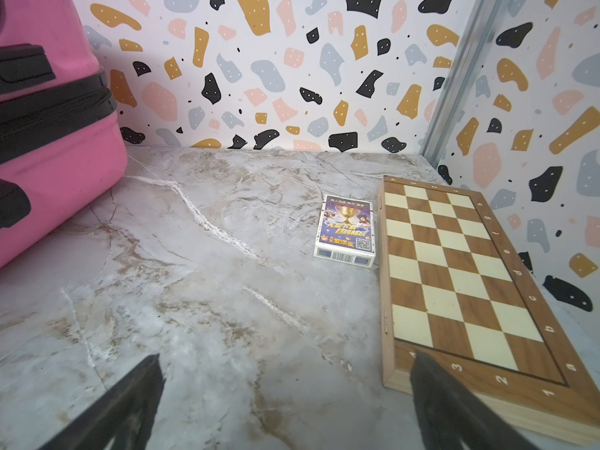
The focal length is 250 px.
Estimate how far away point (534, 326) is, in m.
0.180
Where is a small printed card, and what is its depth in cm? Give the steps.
Position in the image: (345, 231)
Edge pixels: (318, 225), (374, 235)
Span in the image = sqrt((374 - 318)**2 + (235 - 225)**2) = 57 px
Physical span ~ 5.8 cm
Depth = focal length * physical span / span in the image = 250 * 5.8 / 57 = 25.4 cm
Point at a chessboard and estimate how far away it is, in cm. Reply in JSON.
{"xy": [465, 310], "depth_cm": 18.8}
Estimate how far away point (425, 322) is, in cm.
18.0
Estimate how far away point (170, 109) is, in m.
0.445
